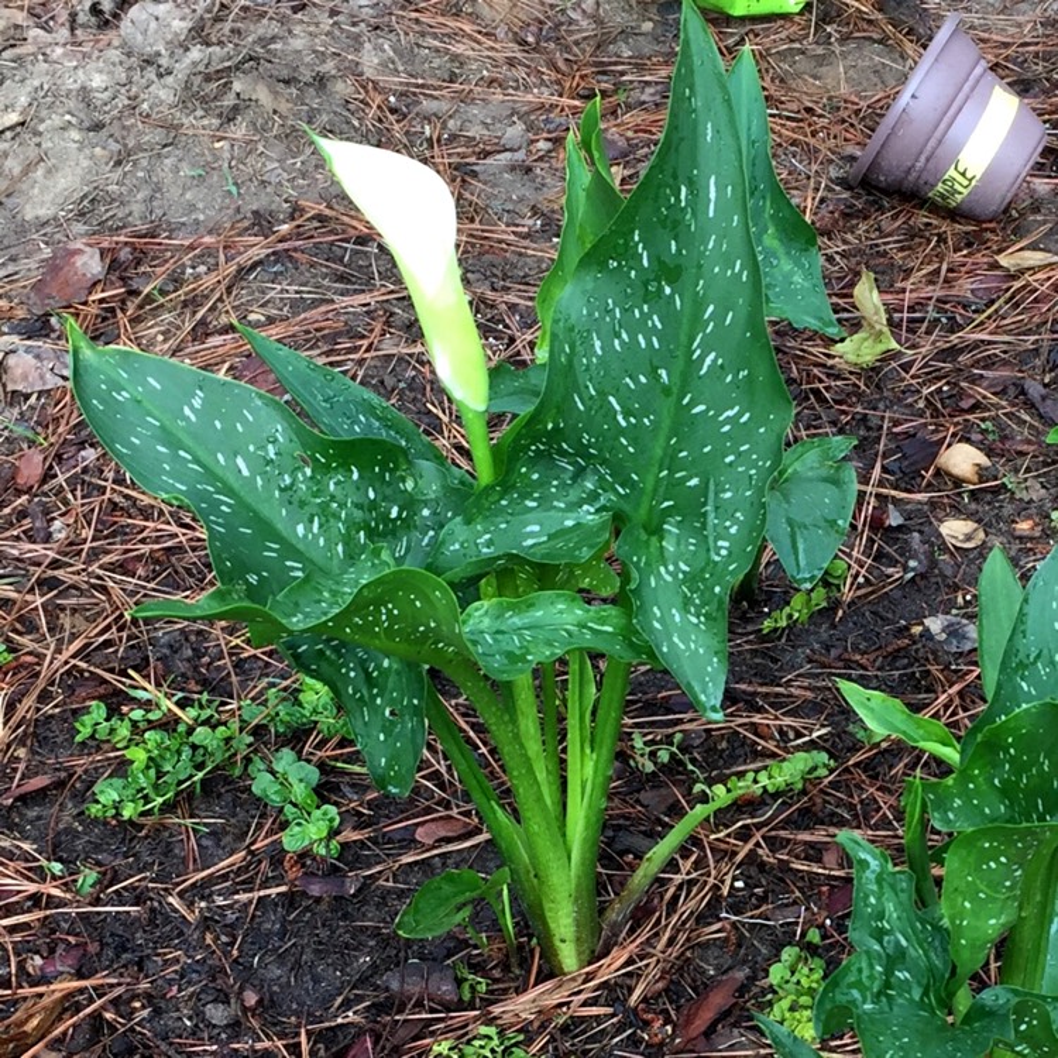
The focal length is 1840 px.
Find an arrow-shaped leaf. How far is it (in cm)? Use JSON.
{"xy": [776, 215], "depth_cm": 103.7}
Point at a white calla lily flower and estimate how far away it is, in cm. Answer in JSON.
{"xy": [418, 254], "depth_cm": 80.8}
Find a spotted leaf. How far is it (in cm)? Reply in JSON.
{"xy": [256, 471], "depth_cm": 85.6}
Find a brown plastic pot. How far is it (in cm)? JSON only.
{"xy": [954, 133], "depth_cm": 136.7}
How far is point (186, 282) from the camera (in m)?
1.370
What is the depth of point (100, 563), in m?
1.196
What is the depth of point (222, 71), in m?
1.522
